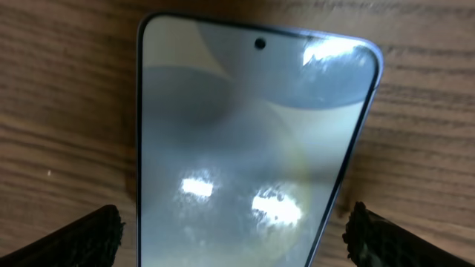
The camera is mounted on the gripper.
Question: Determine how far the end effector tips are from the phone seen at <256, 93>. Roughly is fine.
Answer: It measures 2 inches.

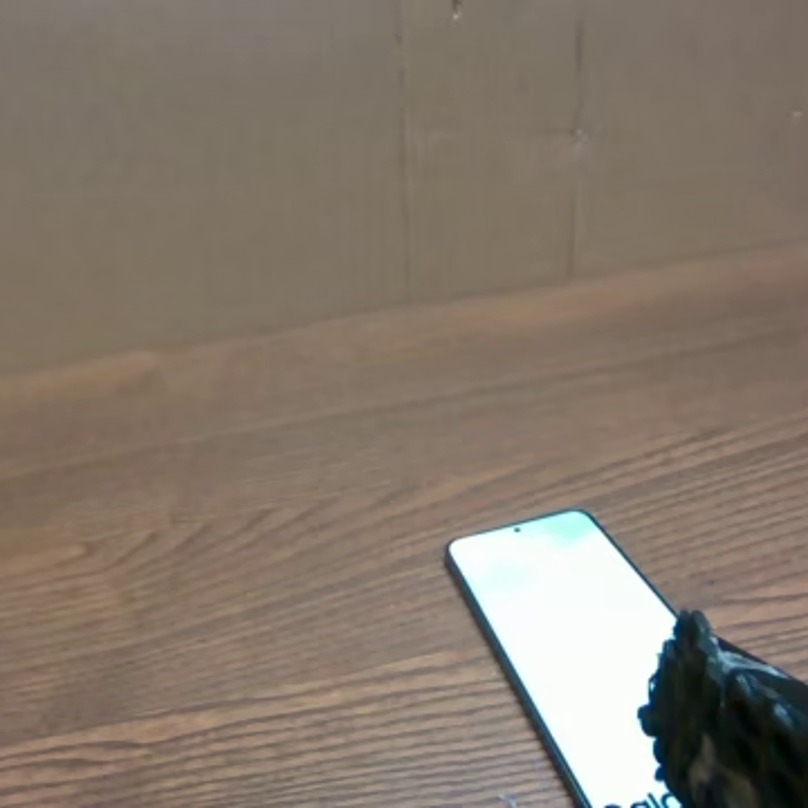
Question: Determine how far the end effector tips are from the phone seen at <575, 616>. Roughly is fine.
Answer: It measures 10 inches.

